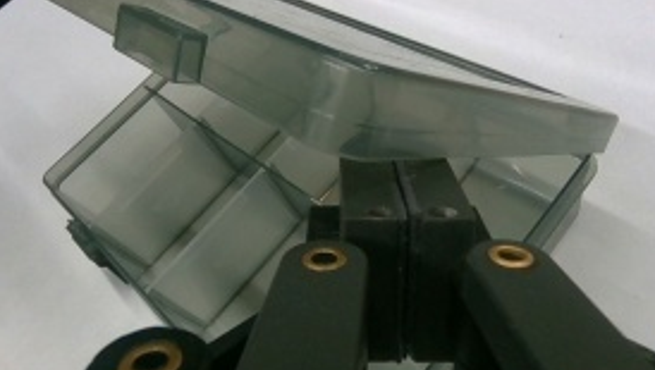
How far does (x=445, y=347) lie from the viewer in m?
0.085

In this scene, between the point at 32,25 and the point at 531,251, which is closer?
the point at 531,251

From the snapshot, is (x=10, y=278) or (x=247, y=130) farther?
(x=10, y=278)

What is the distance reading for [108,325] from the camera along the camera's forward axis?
0.775 ft

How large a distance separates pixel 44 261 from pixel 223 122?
0.125 meters

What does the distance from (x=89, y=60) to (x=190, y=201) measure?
0.183 m

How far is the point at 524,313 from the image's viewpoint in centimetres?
6.3

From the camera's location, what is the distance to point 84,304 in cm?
24.8

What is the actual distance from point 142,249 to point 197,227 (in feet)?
0.088

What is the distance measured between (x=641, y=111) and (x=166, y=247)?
216mm

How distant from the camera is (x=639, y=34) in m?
0.226

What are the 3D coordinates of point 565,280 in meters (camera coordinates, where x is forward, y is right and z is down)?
(0.070, 0.033, 0.013)

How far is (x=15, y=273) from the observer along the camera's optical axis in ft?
0.903

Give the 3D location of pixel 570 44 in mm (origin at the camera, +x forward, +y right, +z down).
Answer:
(236, 112, -65)

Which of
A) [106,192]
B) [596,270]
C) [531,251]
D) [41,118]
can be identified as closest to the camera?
[531,251]

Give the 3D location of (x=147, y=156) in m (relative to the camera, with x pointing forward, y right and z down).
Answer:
(0.269, -0.092, -0.015)

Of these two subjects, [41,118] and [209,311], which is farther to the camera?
[41,118]

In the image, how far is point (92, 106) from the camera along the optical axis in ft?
1.100

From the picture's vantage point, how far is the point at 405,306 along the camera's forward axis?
8.6 centimetres

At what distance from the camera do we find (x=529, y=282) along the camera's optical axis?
7.0 cm

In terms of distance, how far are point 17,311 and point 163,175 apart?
0.110 metres

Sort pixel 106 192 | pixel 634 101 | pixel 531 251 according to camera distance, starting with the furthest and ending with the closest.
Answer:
pixel 106 192 → pixel 634 101 → pixel 531 251

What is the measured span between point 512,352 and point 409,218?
2.8 centimetres
